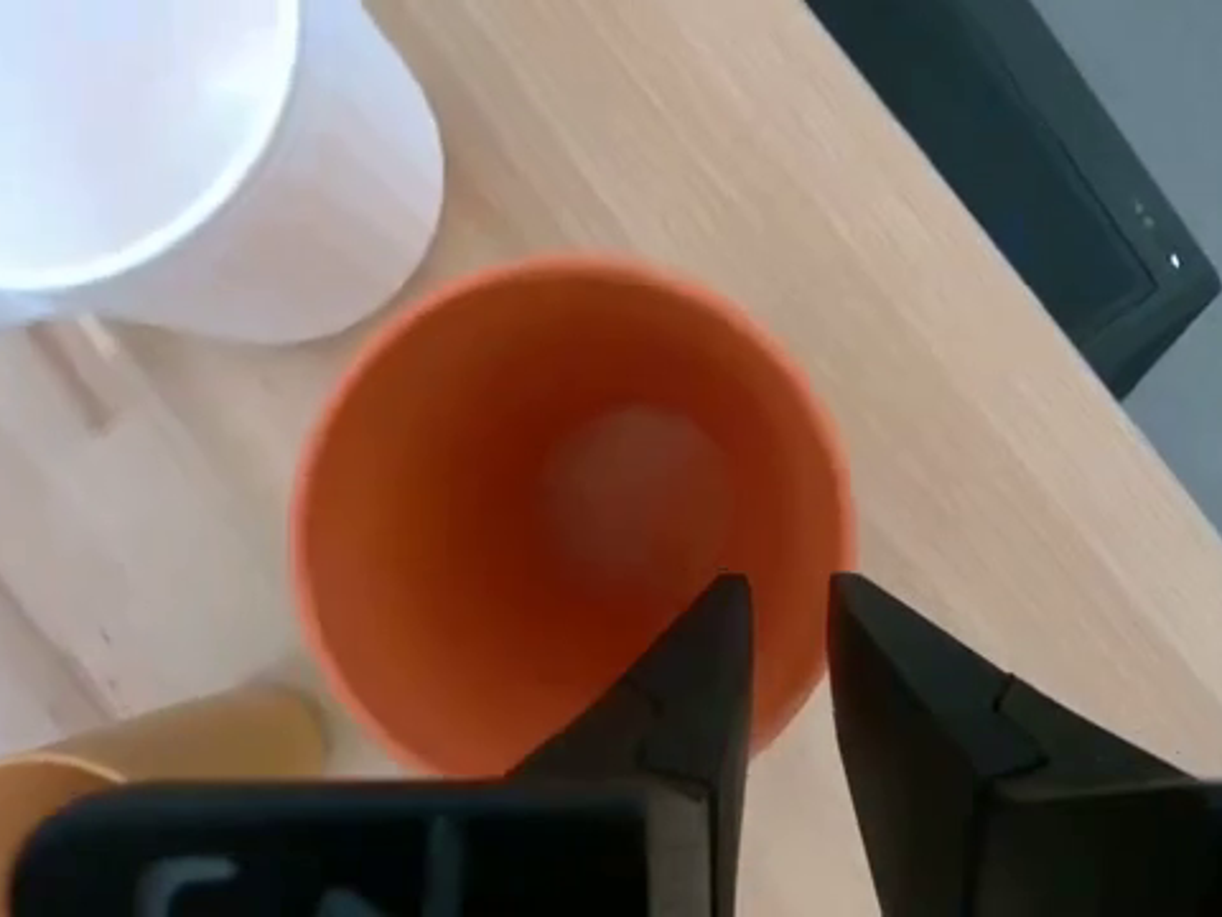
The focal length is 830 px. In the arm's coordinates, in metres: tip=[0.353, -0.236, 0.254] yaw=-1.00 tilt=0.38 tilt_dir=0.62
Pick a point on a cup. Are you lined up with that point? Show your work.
Cup: pixel (245, 734)
Where the gripper would land: (768, 546)
Gap right in the picture ≈ -0.198 m
Gap up in the picture ≈ -0.081 m
Picture right, in the arm's axes = (cos(yaw), sin(yaw)) = (cos(-1.00), sin(-1.00)) = (0.540, -0.841)
Picture up, in the arm's axes = (-sin(yaw), cos(yaw)) = (0.841, 0.540)
Move = gap right * picture right + gap up * picture up = -0.198 * (0.540, -0.841) + (-0.081) * (0.841, 0.540) = (-0.175, 0.123) m
New position = tip + move = (0.353, -0.236) + (-0.175, 0.123) = (0.178, -0.113) m
Length of the move = sqrt((-0.175)^2 + 0.123^2) = 0.214 m
Lined up (within 0.02 m)? 0.214 >= 0.02, so no
